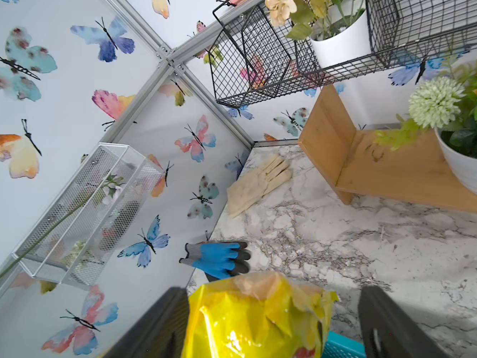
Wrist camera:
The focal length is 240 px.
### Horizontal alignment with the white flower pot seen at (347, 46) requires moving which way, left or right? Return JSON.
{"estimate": "right"}

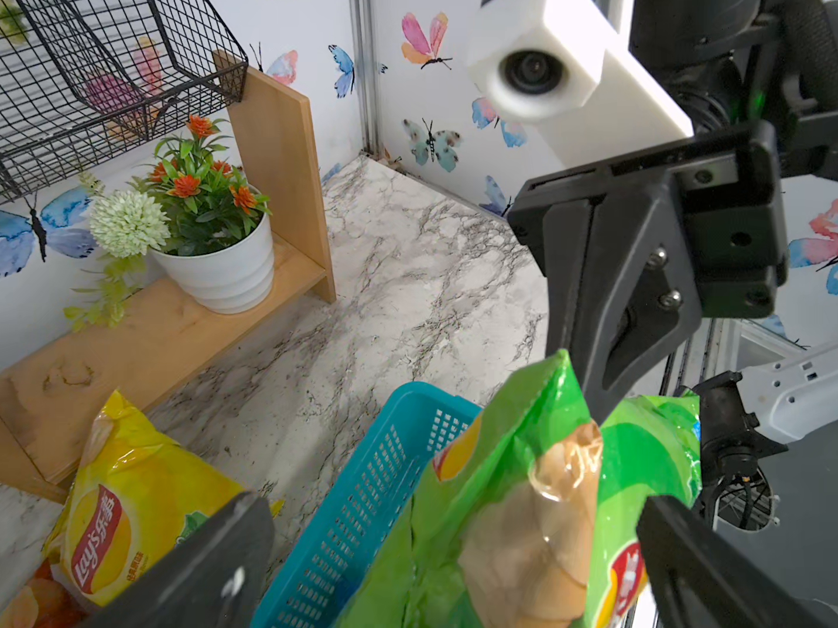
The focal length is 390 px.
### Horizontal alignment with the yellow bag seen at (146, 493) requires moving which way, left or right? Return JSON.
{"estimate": "left"}

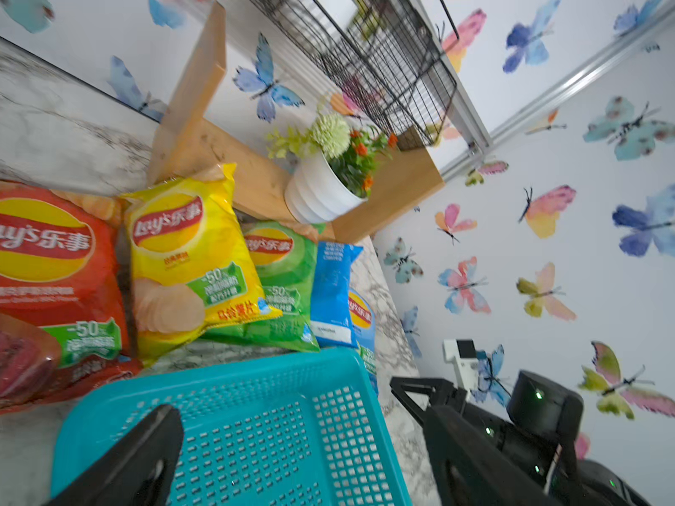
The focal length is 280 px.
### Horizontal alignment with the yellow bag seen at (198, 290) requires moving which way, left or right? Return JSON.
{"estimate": "left"}

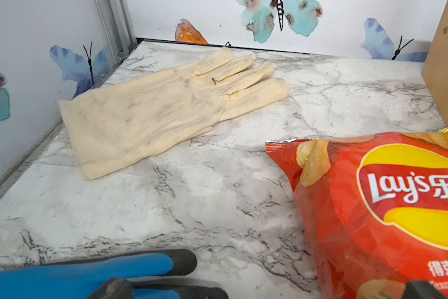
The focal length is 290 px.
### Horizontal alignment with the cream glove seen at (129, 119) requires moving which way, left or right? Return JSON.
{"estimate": "left"}

